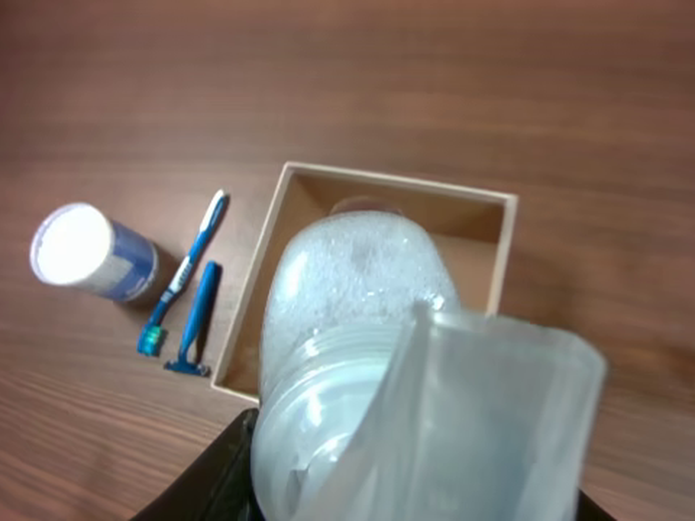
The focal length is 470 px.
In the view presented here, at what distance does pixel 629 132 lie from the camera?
1.398ft

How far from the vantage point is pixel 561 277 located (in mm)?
404

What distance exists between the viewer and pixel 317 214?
0.44 m

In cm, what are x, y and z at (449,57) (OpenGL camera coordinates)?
(11.2, 22.3, -50.5)

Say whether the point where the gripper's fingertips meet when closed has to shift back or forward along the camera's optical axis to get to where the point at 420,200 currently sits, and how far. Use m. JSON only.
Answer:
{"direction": "forward", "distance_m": 0.288}

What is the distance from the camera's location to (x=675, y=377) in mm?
355

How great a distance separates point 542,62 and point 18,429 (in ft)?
2.15

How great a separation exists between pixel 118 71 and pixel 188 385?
424 mm

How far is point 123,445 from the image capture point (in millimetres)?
464

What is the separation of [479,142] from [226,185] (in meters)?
0.28

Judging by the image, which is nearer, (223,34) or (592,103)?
(592,103)

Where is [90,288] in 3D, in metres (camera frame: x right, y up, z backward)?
(-0.242, -0.027, -0.465)

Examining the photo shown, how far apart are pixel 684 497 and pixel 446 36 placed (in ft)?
1.60

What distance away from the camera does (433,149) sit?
47.5cm

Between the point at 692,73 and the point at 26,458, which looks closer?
the point at 692,73

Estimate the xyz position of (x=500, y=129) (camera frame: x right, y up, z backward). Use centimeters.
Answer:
(15.5, 13.2, -46.2)

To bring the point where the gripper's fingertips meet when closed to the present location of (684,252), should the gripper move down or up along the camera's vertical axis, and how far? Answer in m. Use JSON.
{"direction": "up", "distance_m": 0.041}

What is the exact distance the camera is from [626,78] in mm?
443

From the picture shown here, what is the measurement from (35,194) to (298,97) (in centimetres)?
34.3

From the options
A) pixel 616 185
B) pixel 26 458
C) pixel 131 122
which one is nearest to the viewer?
pixel 616 185

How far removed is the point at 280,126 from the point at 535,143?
275mm

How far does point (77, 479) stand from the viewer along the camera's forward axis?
0.47 metres

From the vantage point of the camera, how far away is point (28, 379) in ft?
1.69

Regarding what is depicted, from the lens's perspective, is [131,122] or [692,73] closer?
[692,73]

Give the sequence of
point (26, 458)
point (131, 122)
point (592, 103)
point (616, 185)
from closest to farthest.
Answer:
1. point (616, 185)
2. point (592, 103)
3. point (26, 458)
4. point (131, 122)

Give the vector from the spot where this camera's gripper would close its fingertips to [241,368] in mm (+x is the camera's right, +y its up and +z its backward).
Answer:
(-107, -67, -357)

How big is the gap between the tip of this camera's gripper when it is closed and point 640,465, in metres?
0.35
